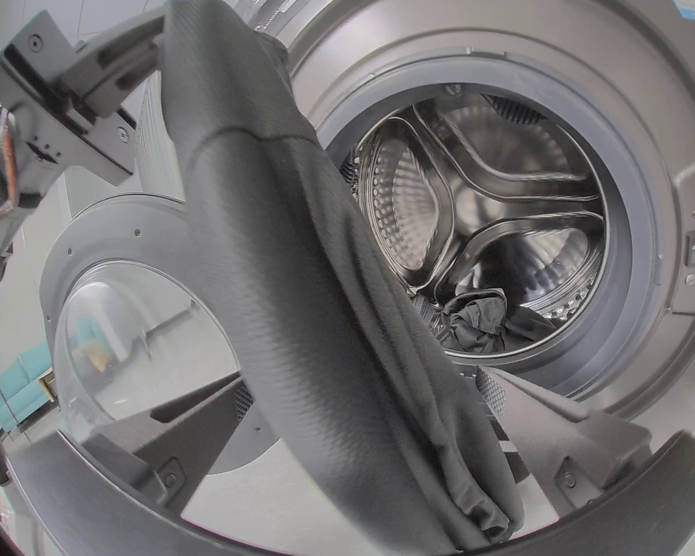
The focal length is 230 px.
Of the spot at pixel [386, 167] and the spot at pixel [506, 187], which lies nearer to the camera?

the spot at pixel [506, 187]

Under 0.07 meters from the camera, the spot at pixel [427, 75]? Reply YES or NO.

NO

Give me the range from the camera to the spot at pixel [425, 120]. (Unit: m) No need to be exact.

approx. 0.35 meters

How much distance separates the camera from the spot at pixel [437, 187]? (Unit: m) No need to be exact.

approx. 0.38 meters

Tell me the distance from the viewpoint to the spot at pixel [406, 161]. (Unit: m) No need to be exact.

approx. 0.41 meters

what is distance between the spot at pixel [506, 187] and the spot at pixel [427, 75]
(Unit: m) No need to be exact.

approx. 0.31 meters

